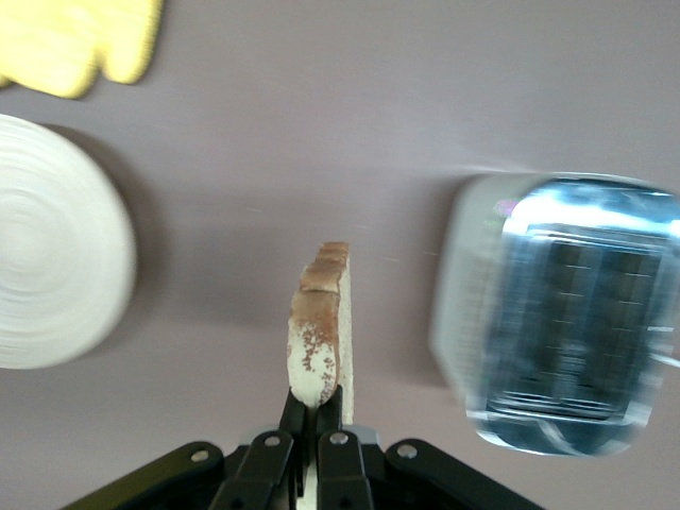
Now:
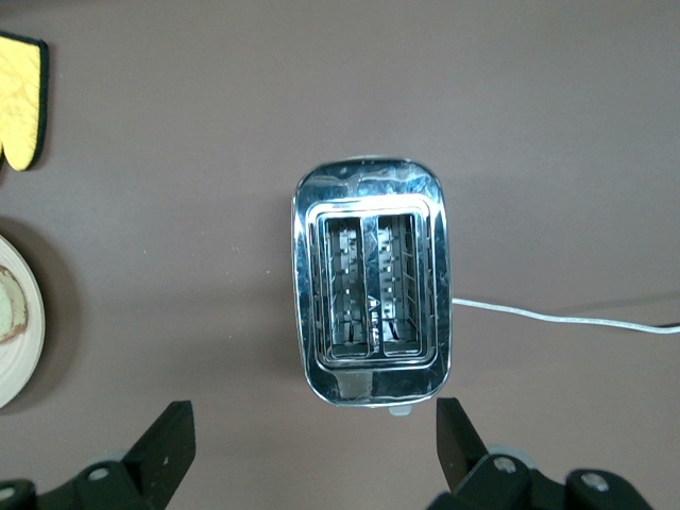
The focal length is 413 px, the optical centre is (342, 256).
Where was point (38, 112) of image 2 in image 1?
[159, 13]
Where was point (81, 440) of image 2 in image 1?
[146, 399]
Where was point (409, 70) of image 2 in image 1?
[612, 59]
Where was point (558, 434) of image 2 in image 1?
[650, 480]
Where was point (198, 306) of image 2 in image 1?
hidden
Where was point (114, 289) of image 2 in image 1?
[210, 245]
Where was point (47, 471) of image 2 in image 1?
[105, 423]
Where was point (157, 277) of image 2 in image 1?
[264, 242]
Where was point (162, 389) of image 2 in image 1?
[246, 363]
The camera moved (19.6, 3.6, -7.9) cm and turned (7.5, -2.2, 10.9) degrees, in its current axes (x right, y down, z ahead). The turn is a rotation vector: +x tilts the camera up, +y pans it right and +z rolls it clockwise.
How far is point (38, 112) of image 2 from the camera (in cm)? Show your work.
Same point in image 1: (159, 13)
Lens distortion: small
Corrected for the turn = (159, 13) rotated by (-7.5, 2.2, -10.9) degrees = (153, 118)
Disparity in x = 153 - 38 = 115 px
Pixels from centre = 153 - 342 = -189 px
Depth = (focal length * move right - pixels from centre * move ahead) / disparity = (413 * 19.6 - (-189) * (-7.9)) / 115 = (8094.8 - 1493.1) / 115 = 6601.7 / 115 = 57.4 cm
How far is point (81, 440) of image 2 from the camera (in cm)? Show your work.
Same point in image 1: (146, 399)
Lens distortion: small
Corrected for the turn = (146, 399) rotated by (-7.5, 2.2, -10.9) degrees = (191, 495)
Disparity in x = 191 - 81 = 110 px
Pixels from centre = 191 - 342 = -151 px
Depth = (focal length * move right - pixels from centre * move ahead) / disparity = (413 * 19.6 - (-151) * (-7.9)) / 110 = (8094.8 - 1192.9) / 110 = 6901.9 / 110 = 62.7 cm
